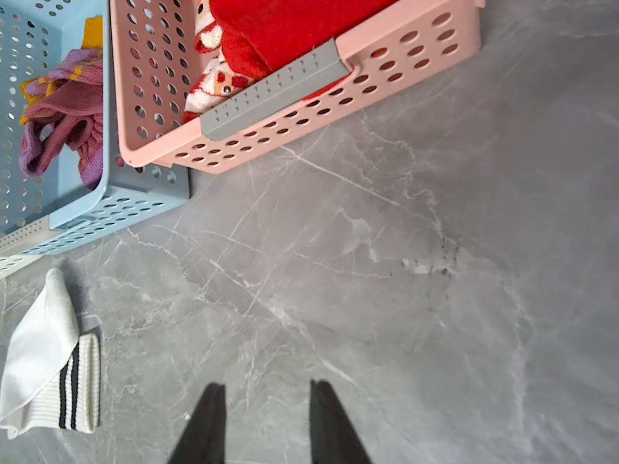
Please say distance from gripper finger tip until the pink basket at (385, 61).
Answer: About 163 millimetres
